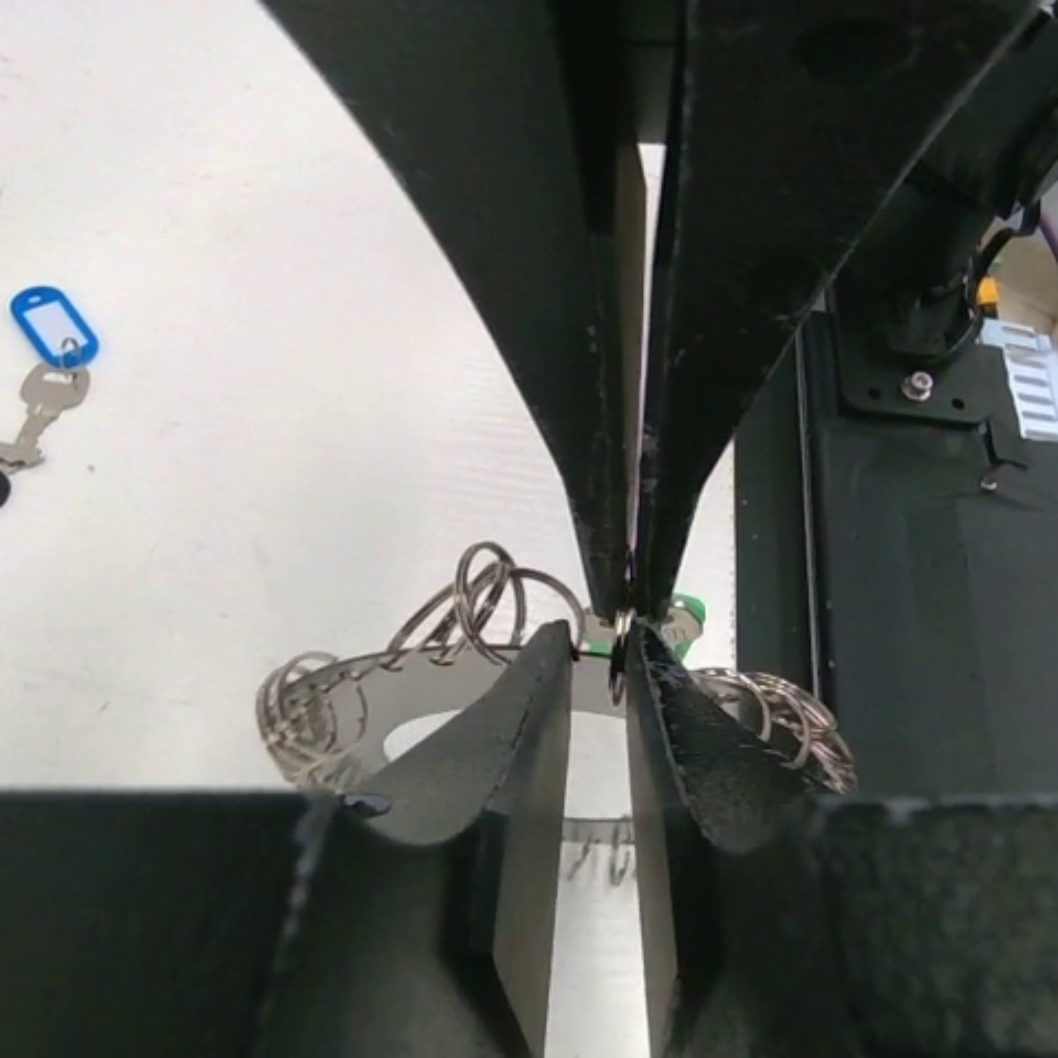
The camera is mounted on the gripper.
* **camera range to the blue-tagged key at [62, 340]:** 36 centimetres.
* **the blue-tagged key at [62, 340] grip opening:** 2 centimetres.
